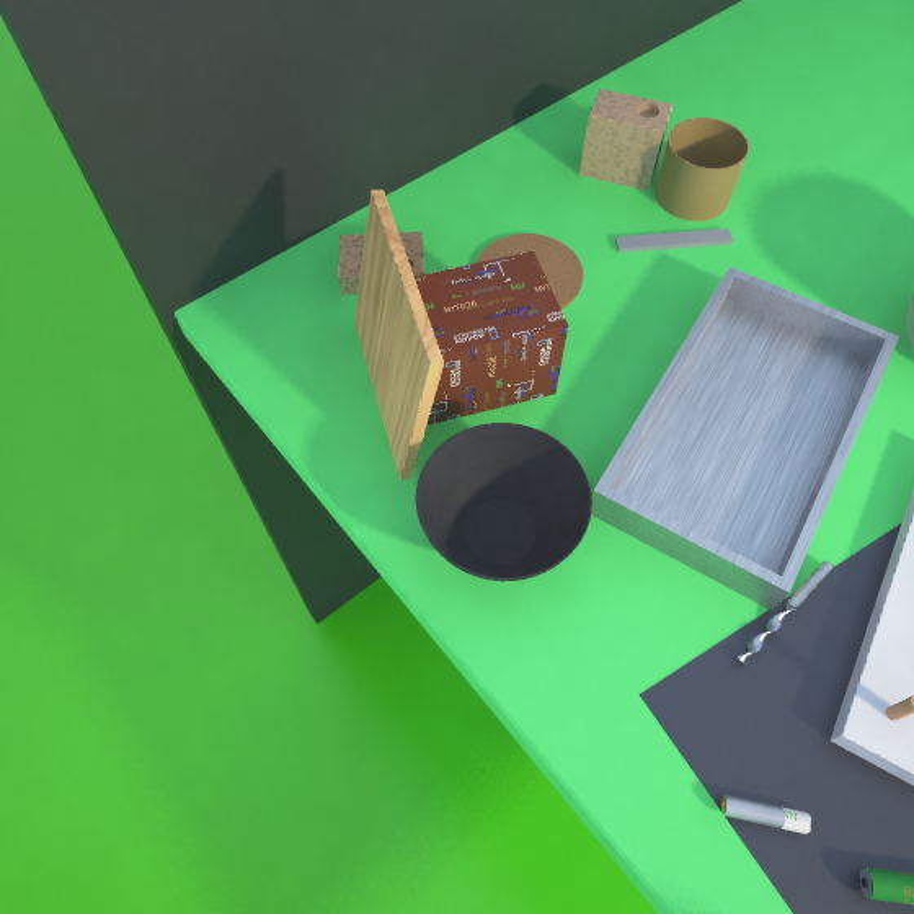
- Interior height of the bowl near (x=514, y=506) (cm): 4.8 centimetres
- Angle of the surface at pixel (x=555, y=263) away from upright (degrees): 90°
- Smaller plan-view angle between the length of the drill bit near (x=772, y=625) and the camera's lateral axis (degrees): 42°
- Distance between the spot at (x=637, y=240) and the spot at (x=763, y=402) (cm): 17.6 centimetres
